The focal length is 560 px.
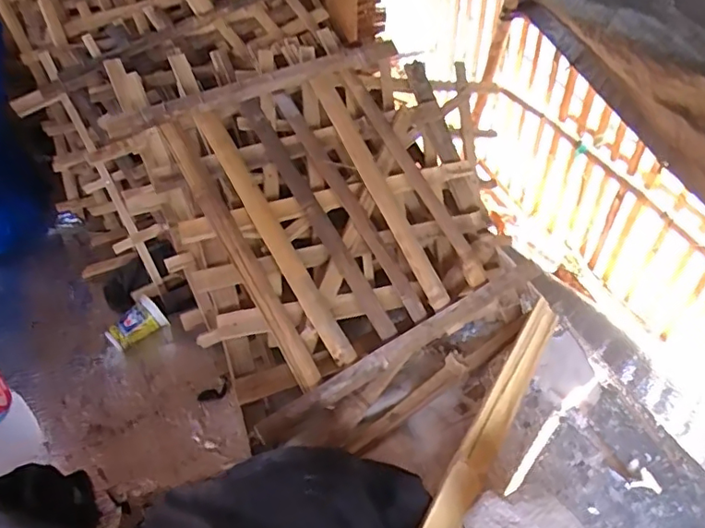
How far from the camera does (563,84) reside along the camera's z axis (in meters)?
1.870

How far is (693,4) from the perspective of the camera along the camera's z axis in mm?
1242

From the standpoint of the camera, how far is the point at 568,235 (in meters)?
2.047

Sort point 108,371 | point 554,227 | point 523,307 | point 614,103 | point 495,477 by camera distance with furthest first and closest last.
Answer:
point 554,227, point 614,103, point 523,307, point 108,371, point 495,477

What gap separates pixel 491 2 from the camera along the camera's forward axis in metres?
2.218

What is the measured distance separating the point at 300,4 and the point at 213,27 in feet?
0.705

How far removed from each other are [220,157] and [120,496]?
1.703 ft

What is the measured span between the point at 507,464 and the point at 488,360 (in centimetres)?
17.0

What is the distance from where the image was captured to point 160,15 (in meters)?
1.174

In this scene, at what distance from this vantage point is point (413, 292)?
0.917 m

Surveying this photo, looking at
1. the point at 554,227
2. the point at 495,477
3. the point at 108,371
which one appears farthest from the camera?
the point at 554,227

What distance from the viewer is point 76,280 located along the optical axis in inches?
39.37

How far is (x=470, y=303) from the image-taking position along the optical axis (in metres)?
0.882

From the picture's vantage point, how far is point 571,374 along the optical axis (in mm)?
910

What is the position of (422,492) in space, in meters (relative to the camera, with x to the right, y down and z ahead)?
(0.092, 0.301, 0.736)

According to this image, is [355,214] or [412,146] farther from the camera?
[412,146]

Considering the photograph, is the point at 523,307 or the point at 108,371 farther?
the point at 523,307

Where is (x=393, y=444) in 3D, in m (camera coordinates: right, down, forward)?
(0.060, 0.265, 0.819)

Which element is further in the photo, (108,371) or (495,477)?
(108,371)

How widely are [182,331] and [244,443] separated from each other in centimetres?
22.0

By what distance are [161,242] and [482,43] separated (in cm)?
180.9

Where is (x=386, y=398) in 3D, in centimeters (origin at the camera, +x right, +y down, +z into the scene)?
(5.2, 20.7, 85.9)

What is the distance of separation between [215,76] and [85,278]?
0.447 metres
